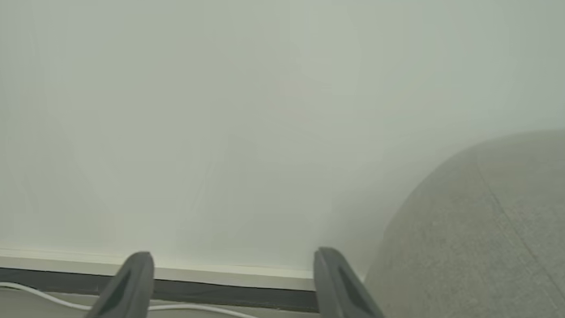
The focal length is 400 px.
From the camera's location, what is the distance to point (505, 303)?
17.9 cm

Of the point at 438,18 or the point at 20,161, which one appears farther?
the point at 20,161

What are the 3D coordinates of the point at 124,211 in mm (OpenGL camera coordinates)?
(-208, -67, -501)

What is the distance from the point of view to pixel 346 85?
1.378ft

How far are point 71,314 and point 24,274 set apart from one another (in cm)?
10.5

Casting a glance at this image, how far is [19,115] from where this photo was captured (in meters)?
0.436

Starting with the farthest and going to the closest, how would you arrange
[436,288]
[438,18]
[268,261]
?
1. [268,261]
2. [438,18]
3. [436,288]

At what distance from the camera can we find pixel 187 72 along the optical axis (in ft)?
1.356

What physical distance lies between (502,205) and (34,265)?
59.0 centimetres

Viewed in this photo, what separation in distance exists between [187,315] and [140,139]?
0.270 metres

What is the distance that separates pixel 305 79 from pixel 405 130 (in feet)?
0.387

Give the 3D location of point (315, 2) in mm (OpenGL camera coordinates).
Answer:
(26, 135, -384)

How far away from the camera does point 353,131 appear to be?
0.443 m

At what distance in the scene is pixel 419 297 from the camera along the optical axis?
23.8 cm

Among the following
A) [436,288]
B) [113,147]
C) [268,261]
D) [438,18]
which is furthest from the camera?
[268,261]

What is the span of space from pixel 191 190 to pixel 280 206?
11.2 cm

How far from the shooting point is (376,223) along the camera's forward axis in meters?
0.503

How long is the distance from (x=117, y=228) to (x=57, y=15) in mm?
266

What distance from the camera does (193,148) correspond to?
0.455 m

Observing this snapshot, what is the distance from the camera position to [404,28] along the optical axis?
1.293ft

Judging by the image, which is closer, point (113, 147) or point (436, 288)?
point (436, 288)

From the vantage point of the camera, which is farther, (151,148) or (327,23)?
(151,148)

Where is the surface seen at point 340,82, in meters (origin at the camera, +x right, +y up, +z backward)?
(0.054, 0.073, -0.419)
